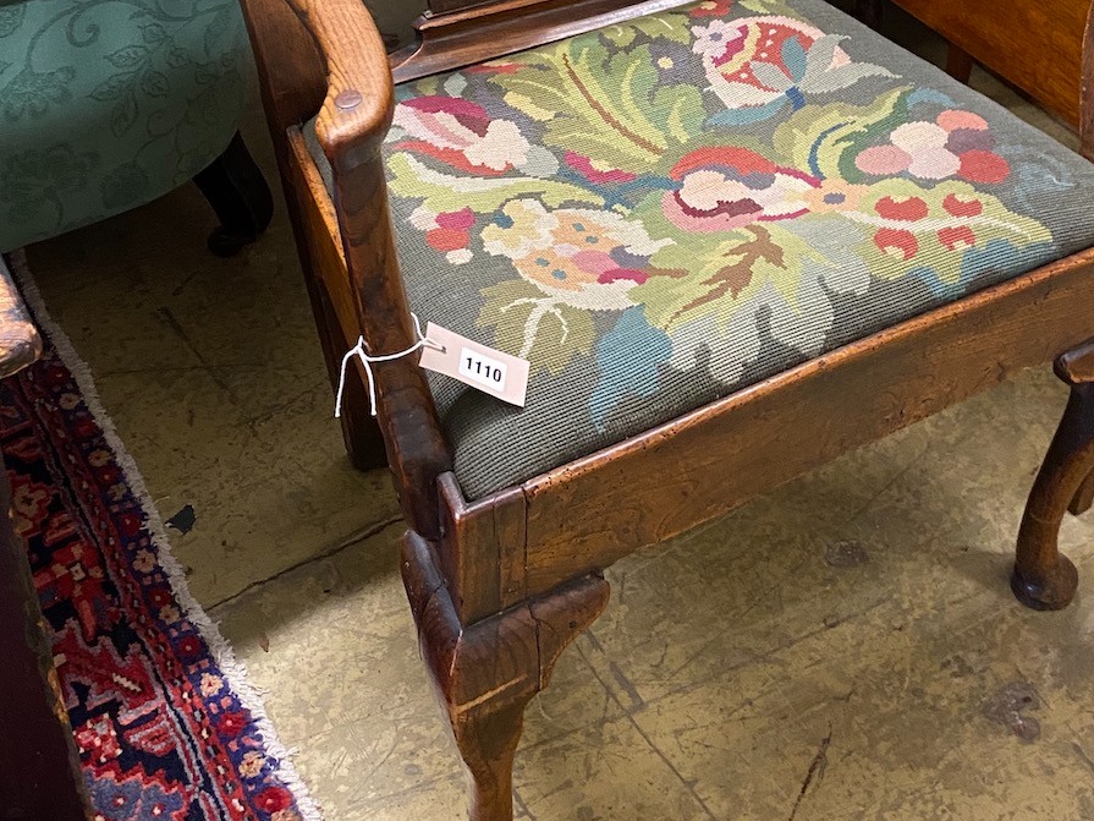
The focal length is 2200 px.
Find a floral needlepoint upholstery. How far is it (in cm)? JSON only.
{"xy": [705, 212], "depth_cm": 130.8}
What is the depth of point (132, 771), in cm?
141.9
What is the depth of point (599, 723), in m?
1.48
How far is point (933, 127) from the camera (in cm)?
137.7
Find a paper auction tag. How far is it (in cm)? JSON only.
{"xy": [474, 365], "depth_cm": 117.8}
